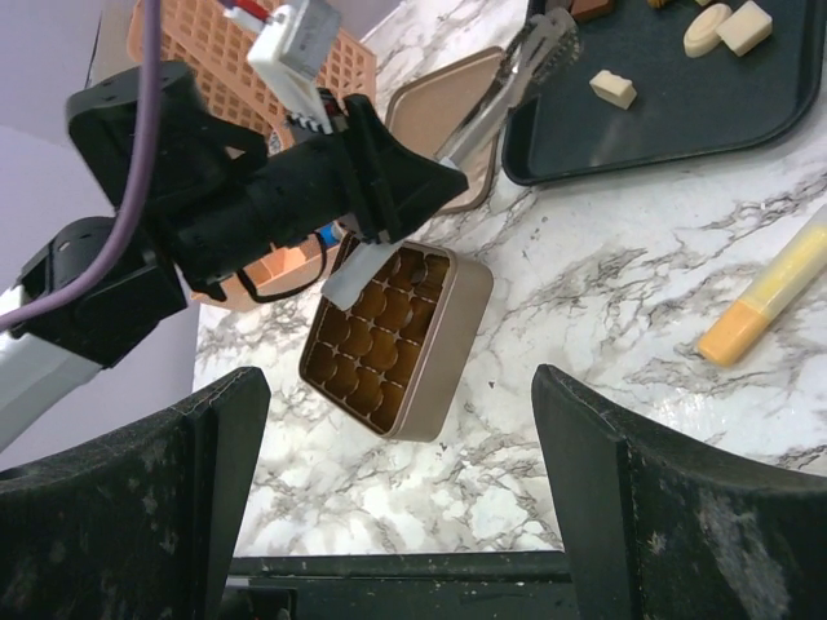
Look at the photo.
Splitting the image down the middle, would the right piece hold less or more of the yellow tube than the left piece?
More

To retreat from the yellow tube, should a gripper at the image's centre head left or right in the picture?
Left

